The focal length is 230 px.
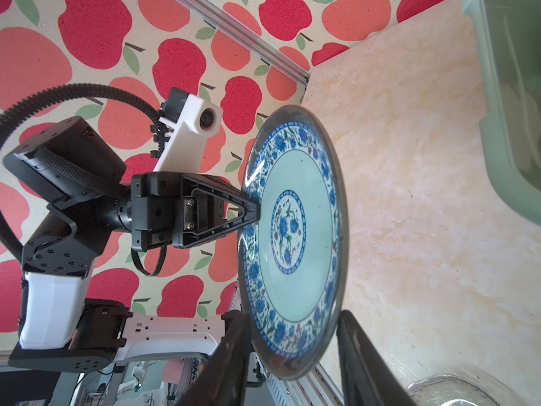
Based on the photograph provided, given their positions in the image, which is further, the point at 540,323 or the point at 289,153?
the point at 540,323

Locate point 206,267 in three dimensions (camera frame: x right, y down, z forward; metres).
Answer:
(-0.223, 0.217, 0.854)

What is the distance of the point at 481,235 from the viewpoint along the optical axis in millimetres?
266

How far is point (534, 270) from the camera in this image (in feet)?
0.721

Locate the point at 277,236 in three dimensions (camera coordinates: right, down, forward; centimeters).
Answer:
(0.7, 2.3, 17.3)

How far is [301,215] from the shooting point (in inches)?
5.56

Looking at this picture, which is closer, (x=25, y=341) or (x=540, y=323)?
(x=540, y=323)

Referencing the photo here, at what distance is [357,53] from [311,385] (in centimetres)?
75.0

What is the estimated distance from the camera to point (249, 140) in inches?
32.89

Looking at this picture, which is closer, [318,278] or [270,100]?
[318,278]

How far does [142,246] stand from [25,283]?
0.201 m

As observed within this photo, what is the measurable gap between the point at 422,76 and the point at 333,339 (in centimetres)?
49.8

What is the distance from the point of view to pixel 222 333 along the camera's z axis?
20.92 inches

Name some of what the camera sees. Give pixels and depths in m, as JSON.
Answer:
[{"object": "plate", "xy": [291, 239], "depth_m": 0.154}]

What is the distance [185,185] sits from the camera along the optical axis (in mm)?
219

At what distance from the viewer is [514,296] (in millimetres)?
230

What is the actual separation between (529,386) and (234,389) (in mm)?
325

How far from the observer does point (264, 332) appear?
15.3 centimetres
